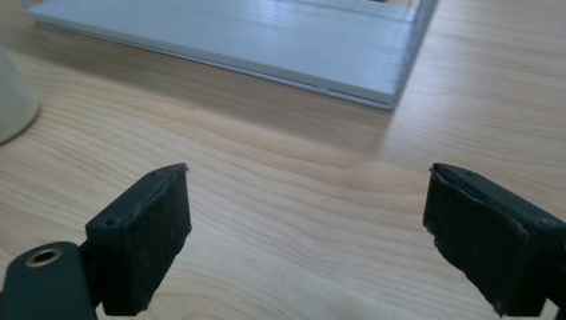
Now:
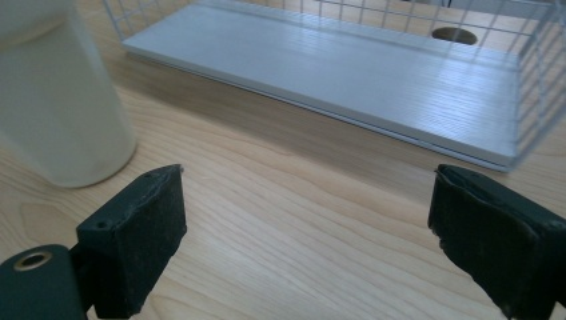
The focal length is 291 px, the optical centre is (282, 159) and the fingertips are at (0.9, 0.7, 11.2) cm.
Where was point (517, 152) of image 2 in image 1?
[397, 90]
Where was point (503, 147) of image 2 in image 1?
[387, 86]
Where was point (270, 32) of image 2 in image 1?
out of view
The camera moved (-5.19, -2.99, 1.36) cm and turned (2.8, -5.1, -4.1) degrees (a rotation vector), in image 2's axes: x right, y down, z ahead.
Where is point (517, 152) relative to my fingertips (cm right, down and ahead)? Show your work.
Match in image 1: (397, 90)
Lens distortion: small
Without the rotation = (397, 90) rotated by (-2.8, 5.1, 4.1) degrees = (431, 112)
Shift in x = 431 - 517 = -86 px
Pixels from centre = 431 - 282 = 149 px
Depth = (focal length · move right - pixels from centre · move ahead) / shift = (291 · (-5.19) - 149 · 1.36) / (-86) = (-1510.29 - 202.64) / (-86) = -1712.93 / (-86) = 19.9 cm
Right of the camera = (x - centre x) · depth / focal length = (517 - 282) · 19.9 / 291 = 16.1 cm
Down from the camera = (y - centre y) · depth / focal length = (152 - 159) · 19.9 / 291 = -0.5 cm
Offset = (right, down, depth) - fingertips = (16.1, -0.5, 19.9) - (0.9, 0.7, 11.2) = (15.2, -1.2, 8.7) cm
Is that point where the fingertips would close? no
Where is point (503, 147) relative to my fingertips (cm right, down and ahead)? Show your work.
Match in image 1: (387, 86)
Lens distortion: small
Without the rotation = (387, 86) rotated by (-2.8, 5.1, 4.1) degrees = (421, 107)
Shift in x = 421 - 503 = -82 px
Pixels from centre = 421 - 282 = 139 px
Depth = (focal length · move right - pixels from centre · move ahead) / shift = (291 · (-5.19) - 139 · 1.36) / (-82) = (-1510.29 - 189.04) / (-82) = -1699.33 / (-82) = 20.7 cm
Right of the camera ≈ 15.9 cm
Down from the camera ≈ -0.9 cm
Offset = (right, down, depth) - fingertips = (15.9, -0.9, 20.7) - (0.9, 0.7, 11.2) = (15.0, -1.6, 9.5) cm
Is that point where the fingertips would close? no
